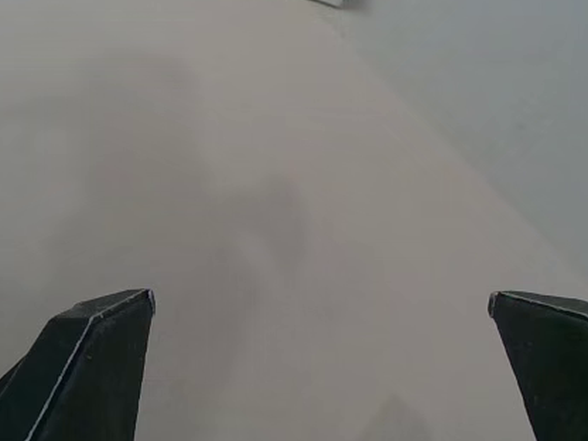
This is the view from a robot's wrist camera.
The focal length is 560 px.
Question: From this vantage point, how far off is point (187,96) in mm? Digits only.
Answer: 295

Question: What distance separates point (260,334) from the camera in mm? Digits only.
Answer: 229

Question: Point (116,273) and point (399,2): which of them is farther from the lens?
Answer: point (399,2)

